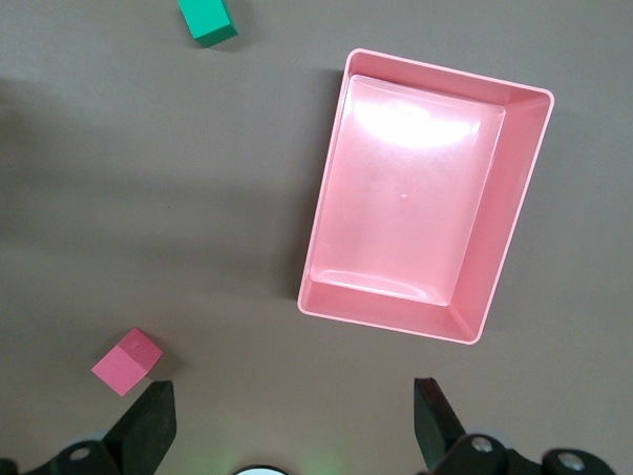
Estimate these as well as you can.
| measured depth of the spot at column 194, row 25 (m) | 0.491 |
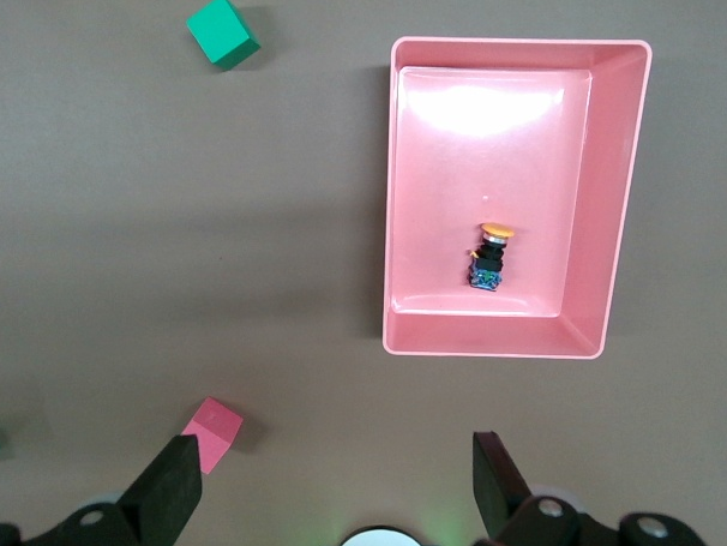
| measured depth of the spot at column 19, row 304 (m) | 0.627 |
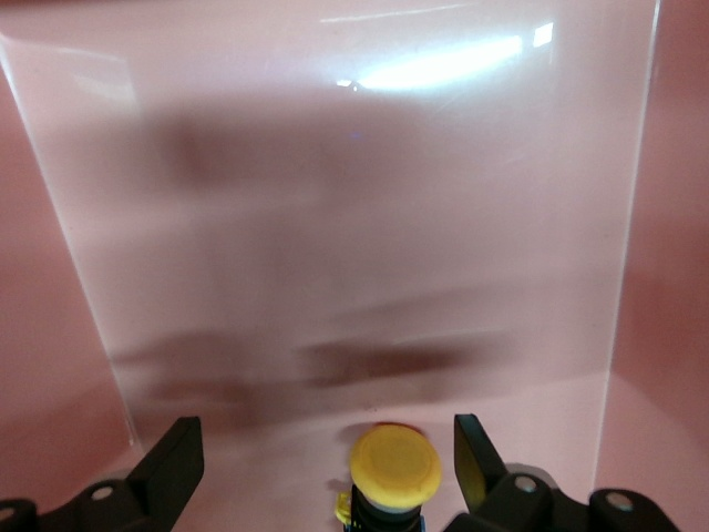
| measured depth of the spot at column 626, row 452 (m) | 0.176 |
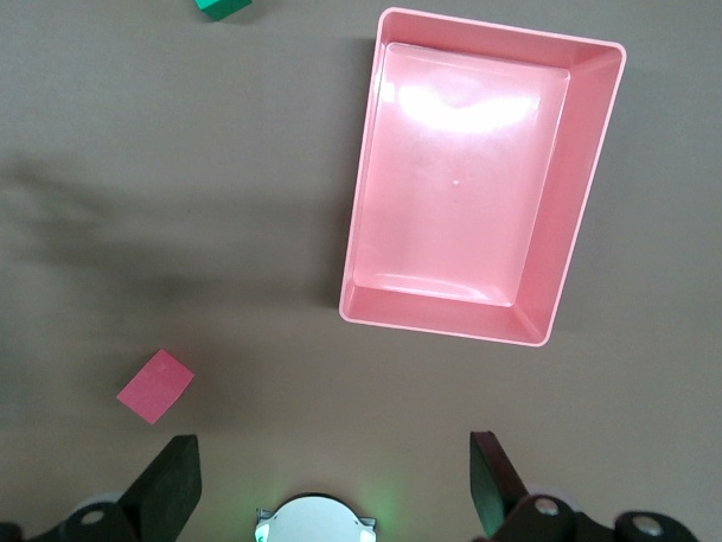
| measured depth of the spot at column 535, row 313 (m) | 0.555 |
